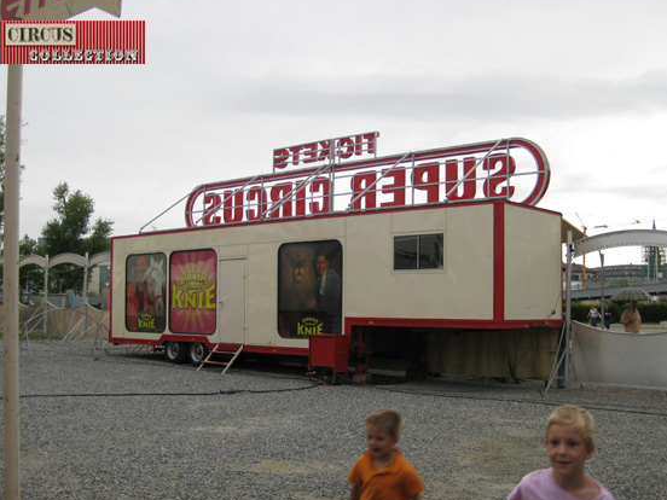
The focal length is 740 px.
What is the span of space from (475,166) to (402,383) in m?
4.92

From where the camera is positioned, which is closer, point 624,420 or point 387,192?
point 624,420

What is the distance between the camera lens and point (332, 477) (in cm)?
638

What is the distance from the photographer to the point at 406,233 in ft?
43.4

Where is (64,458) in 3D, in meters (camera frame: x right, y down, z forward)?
(-2.54, 1.97, 6.93)

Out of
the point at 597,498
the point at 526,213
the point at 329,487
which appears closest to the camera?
the point at 597,498

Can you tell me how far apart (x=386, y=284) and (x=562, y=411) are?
10.5m

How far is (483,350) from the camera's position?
46.9ft

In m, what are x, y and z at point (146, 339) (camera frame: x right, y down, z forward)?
(-4.60, 2.22, 18.12)

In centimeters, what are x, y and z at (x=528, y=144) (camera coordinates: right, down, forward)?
(395, -214, 1502)

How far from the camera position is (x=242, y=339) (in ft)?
52.1

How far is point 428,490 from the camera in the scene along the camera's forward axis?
6.01 m

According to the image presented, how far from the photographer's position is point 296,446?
7748 mm

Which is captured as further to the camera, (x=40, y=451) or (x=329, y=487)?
(x=40, y=451)

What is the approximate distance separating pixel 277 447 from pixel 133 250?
39.4 ft

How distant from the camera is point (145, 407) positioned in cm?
1031

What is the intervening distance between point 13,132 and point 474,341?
11.5 metres

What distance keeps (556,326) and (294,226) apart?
17.8 feet

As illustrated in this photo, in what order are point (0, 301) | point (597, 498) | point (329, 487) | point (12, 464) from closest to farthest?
point (597, 498)
point (12, 464)
point (329, 487)
point (0, 301)

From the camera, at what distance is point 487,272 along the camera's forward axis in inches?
481

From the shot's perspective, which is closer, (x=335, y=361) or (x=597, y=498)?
(x=597, y=498)

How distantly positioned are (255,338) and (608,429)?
8.27 metres

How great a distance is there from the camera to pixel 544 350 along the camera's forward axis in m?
13.7
